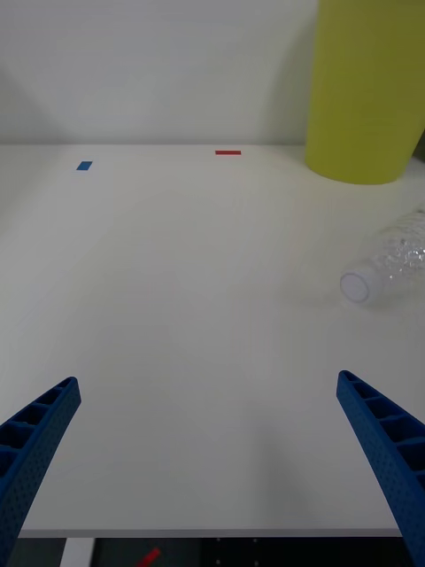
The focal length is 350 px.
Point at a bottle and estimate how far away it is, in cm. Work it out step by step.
Position in the image: (396, 257)
Opposite edges: (376, 236), (404, 287)
Apparent size = sqrt((404 - 376)^2 + (287 - 236)^2) = 58 px
Physical size ≈ 5.4 cm
Distance from the camera = focal length * physical size / apparent size = 350 * 5.4 / 58 = 32.6 cm
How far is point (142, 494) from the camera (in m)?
0.211
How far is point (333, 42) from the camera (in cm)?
43.0
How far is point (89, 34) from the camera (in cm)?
54.3
